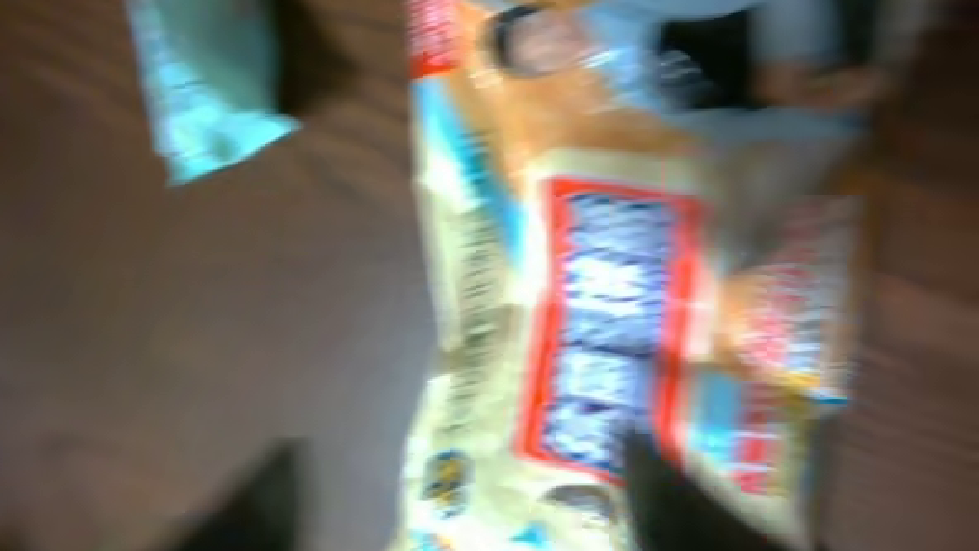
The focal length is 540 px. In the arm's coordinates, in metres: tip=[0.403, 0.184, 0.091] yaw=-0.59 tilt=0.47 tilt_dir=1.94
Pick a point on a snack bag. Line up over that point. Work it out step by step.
Snack bag: pixel (202, 22)
Going straight down, the gripper lands at: (556, 335)
Offset right in the picture ~ -0.113 m
Offset up in the picture ~ 0.105 m
Picture right, in the arm's axes = (cos(yaw), sin(yaw)) = (cos(-0.59), sin(-0.59)) = (0.831, -0.556)
Picture up, in the arm's axes = (-sin(yaw), cos(yaw)) = (0.556, 0.831)
Move = offset right * picture right + offset up * picture up = -0.113 * (0.831, -0.556) + 0.105 * (0.556, 0.831) = (-0.036, 0.150) m
Target = tip + move = (0.403, 0.184) + (-0.036, 0.150) = (0.367, 0.334) m
Length of the move = sqrt((-0.036)**2 + 0.150**2) = 0.154 m
Already lined up (within 0.02 m)? 0.154 >= 0.02, so no
